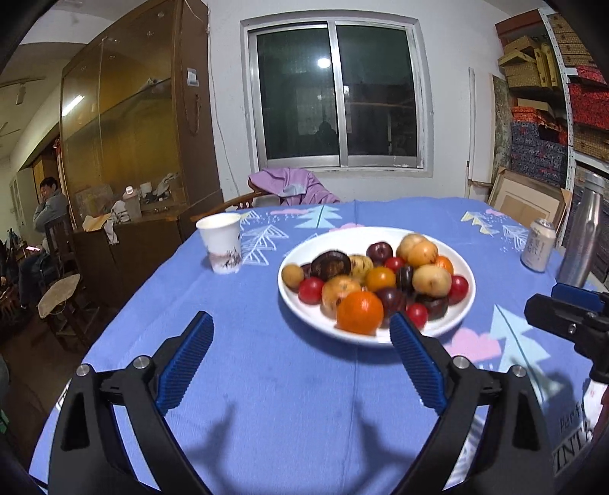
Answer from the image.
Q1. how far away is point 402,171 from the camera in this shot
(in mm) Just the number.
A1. 1369

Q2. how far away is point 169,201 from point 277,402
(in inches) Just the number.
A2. 51.3

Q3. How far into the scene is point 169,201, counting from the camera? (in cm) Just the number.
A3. 116.9

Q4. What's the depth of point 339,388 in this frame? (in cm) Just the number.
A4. 17.9

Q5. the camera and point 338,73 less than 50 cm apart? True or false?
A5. false

